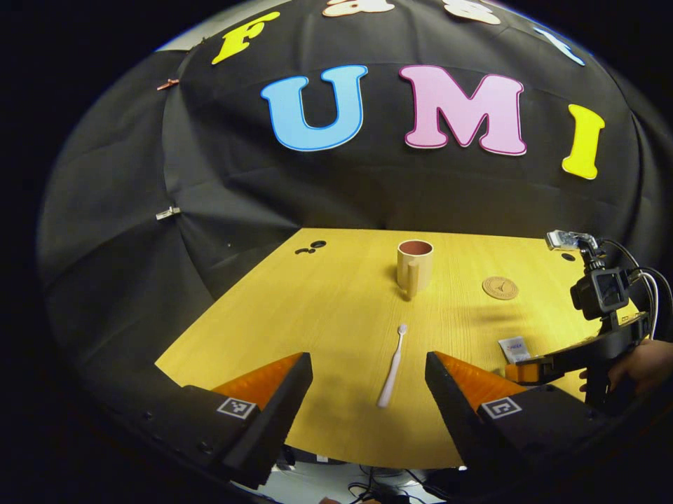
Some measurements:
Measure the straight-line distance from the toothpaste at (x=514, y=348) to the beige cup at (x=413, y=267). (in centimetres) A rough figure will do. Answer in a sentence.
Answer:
The real-world distance between the toothpaste at (x=514, y=348) and the beige cup at (x=413, y=267) is approximately 26 cm.
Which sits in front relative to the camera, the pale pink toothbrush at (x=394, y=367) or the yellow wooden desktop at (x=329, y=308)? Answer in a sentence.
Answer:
Between the pale pink toothbrush at (x=394, y=367) and the yellow wooden desktop at (x=329, y=308), the one more in the foreground is the pale pink toothbrush.
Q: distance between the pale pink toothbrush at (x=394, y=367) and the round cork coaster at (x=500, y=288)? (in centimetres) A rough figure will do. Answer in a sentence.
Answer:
Taking depth into account, the pale pink toothbrush at (x=394, y=367) and the round cork coaster at (x=500, y=288) are 32 cm apart.
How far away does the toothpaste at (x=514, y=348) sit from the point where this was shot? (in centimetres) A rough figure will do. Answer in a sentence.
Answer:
From where the picture was taken, the toothpaste at (x=514, y=348) is about 26 cm away.
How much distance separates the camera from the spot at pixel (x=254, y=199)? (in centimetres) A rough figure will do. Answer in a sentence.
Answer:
From the lens, the spot at pixel (x=254, y=199) is about 76 cm away.
